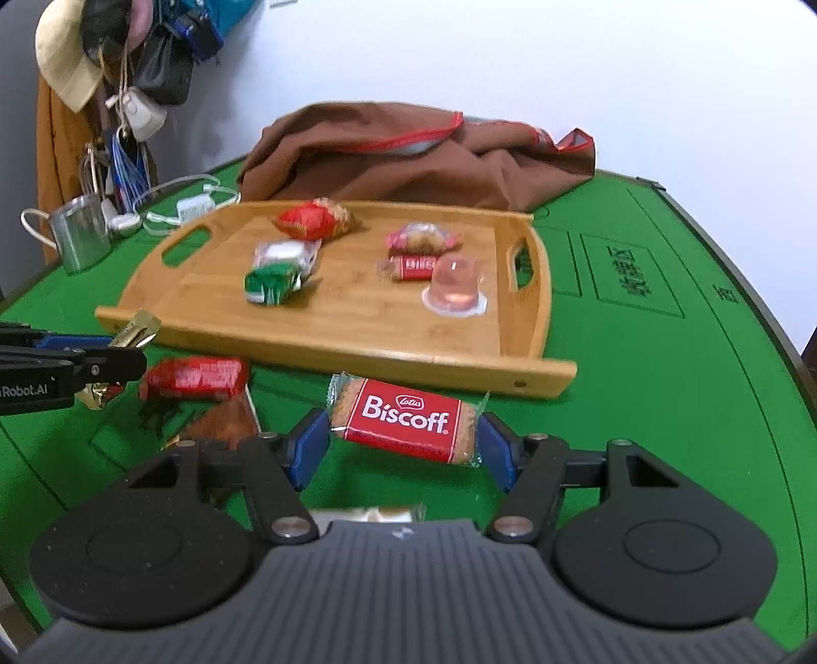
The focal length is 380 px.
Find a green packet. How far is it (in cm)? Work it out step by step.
Pixel: (268, 284)
Endpoints: (273, 262), (273, 305)
Size in pixels = 305 - 262 = 43 px
Real size ~ 3.3 cm
Depth = focal length * real size / size in pixels = 380 * 3.3 / 43 = 29.2 cm
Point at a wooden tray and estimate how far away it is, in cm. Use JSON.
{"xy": [353, 321], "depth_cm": 26.8}
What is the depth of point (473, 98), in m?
0.719
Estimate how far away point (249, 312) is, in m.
0.280
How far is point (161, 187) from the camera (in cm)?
65.3
